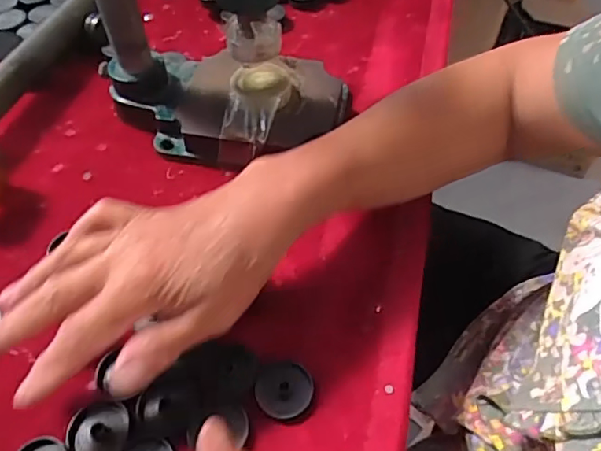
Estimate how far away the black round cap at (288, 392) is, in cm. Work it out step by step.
Edges: (284, 361), (284, 423)
Real size: about 3.7 cm
Size in the image = 423 - 361 = 62 px
Focal length: about 540 px
Distance = focal length * real size / size in the image = 540 * 3.7 / 62 = 32.2 cm
